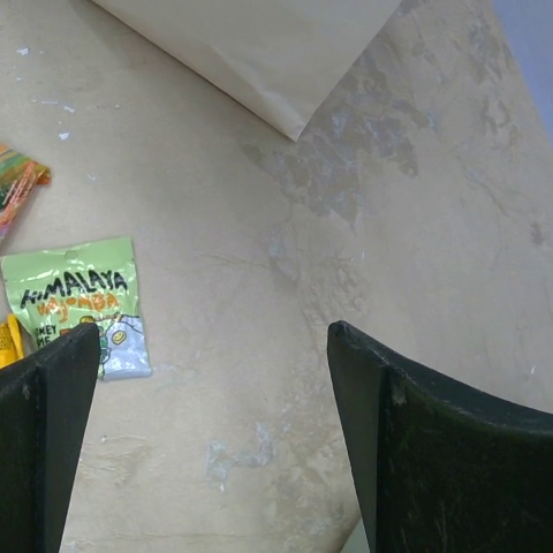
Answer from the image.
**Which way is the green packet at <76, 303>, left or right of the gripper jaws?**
left

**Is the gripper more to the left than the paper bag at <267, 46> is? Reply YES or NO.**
YES

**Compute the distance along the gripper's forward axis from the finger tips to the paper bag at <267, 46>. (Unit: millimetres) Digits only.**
232

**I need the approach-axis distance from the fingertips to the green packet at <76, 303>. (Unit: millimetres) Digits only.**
104

